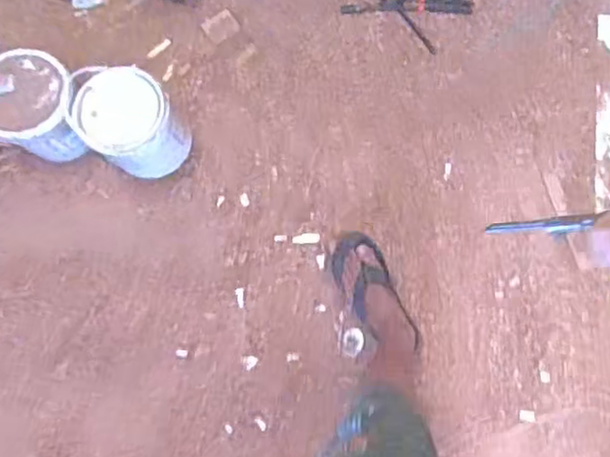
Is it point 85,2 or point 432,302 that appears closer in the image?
point 432,302

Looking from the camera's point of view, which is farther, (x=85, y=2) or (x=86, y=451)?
(x=85, y=2)

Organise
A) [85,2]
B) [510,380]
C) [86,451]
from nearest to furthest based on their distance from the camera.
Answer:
[510,380], [86,451], [85,2]

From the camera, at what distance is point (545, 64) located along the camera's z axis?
60.58 inches

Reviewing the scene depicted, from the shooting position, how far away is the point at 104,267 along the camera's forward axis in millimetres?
1571

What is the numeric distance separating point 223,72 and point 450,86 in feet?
1.888

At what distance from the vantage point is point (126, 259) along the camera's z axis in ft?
5.133

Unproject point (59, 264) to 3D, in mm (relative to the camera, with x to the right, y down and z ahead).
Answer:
(-557, 79, 1597)

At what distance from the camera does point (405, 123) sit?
153.1 centimetres

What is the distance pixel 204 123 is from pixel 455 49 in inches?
25.94

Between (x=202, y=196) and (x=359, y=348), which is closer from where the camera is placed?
(x=359, y=348)

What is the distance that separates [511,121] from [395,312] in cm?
57.6

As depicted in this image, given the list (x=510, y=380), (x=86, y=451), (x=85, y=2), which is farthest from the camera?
(x=85, y=2)

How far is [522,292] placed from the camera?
1.384 meters

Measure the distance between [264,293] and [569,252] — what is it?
698 mm

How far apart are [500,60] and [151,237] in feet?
3.153

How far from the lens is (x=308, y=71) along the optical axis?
1591 millimetres

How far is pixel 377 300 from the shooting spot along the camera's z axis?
130.7cm

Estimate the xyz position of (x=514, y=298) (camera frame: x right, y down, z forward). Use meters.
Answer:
(0.471, 0.157, 1.387)

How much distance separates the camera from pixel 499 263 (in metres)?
1.409

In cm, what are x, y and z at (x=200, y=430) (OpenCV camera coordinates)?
(-21.5, 43.3, 146.3)

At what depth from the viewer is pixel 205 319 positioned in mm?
1494

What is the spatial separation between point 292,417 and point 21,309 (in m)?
0.674
